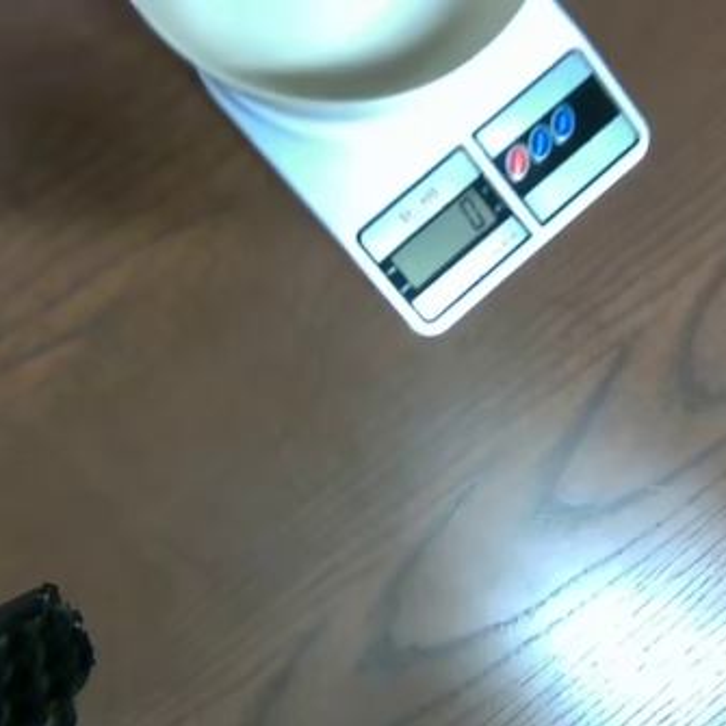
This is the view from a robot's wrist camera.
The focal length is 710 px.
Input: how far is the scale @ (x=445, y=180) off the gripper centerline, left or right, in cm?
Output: right 1.1 centimeters
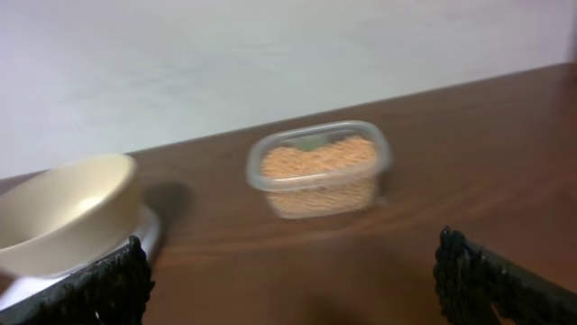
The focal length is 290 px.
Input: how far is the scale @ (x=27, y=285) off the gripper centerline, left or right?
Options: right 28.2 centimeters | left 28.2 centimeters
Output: left 28.2 centimeters
